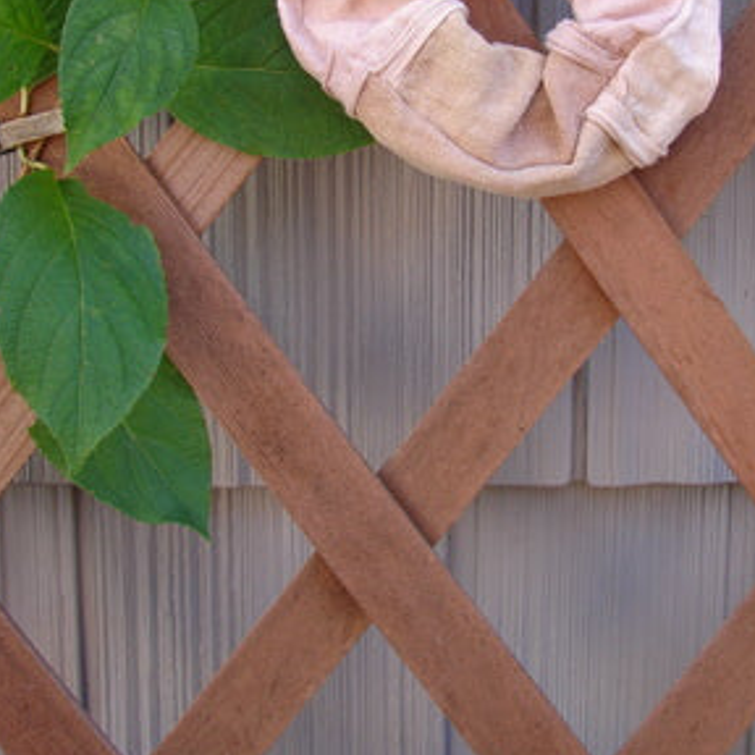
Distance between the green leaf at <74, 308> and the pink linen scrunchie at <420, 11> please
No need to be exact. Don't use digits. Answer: sixteen centimetres
